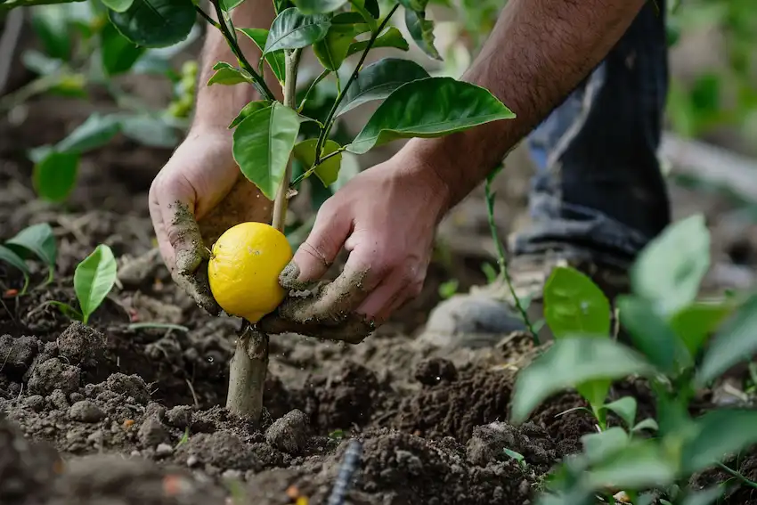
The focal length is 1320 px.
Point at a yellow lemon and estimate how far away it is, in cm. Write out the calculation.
Pixel: (248, 270)
Edge pixels: (240, 316), (257, 223)
Span in the image = sqrt((257 - 240)^2 + (316 - 223)^2) = 95 px
Real span: about 7.2 cm
Distance from the camera = focal length * real span / span in the image = 1320 * 7.2 / 95 = 100.0 cm
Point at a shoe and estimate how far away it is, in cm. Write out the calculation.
Pixel: (500, 303)
Edge pixels: (418, 338), (626, 269)
Span in the image = sqrt((626 - 418)^2 + (338 - 269)^2) = 219 px
Real span: about 24.0 cm
Distance from the camera = focal length * real span / span in the image = 1320 * 24.0 / 219 = 144.7 cm
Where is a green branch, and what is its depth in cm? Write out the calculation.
Pixel: (503, 257)
Edge pixels: (487, 177), (535, 345)
Span in the image = sqrt((535 - 487)^2 + (345 - 177)^2) = 175 px
Real span: about 16.2 cm
Distance from the camera = focal length * real span / span in the image = 1320 * 16.2 / 175 = 122.2 cm
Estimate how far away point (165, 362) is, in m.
1.179
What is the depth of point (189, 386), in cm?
116.3
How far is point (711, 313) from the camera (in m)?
0.811
